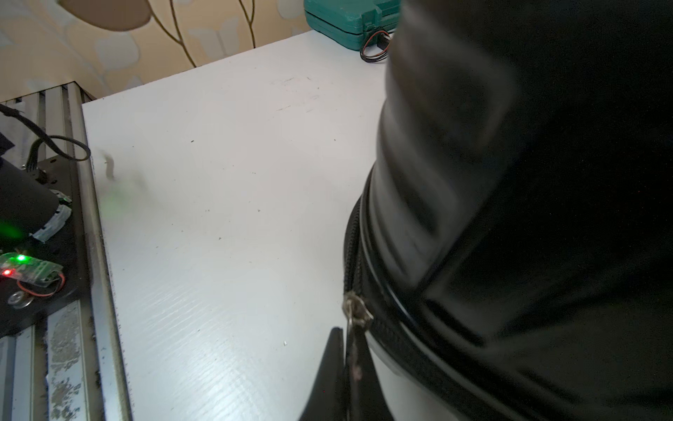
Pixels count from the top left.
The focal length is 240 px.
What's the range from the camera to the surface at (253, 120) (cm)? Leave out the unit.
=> 35
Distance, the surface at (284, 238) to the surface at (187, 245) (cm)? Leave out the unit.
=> 9
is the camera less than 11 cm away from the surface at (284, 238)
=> Nope
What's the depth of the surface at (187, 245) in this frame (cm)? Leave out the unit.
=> 23
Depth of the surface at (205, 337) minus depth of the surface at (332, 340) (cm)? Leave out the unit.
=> 10
